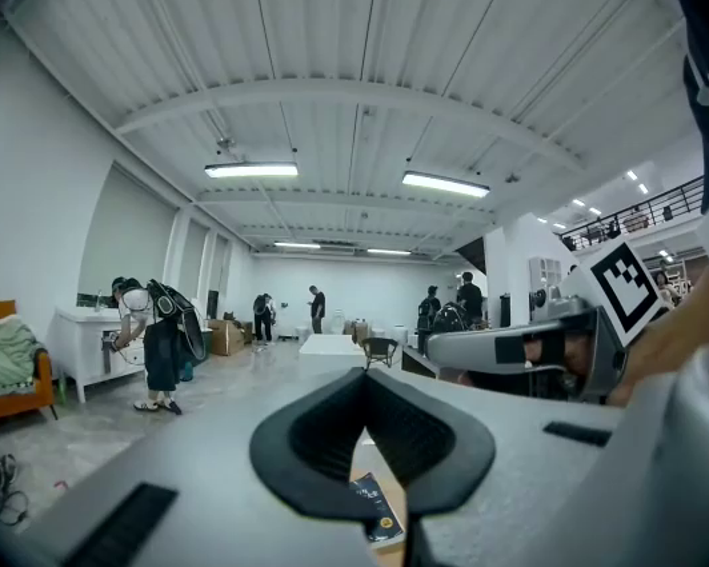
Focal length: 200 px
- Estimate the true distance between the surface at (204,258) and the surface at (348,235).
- The distance is about 10.6 feet.
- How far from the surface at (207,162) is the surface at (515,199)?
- Just about 15.8 feet.
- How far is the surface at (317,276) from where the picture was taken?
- Roughly 16.7 feet.
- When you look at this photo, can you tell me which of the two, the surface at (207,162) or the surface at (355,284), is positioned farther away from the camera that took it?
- The surface at (355,284) is more distant.
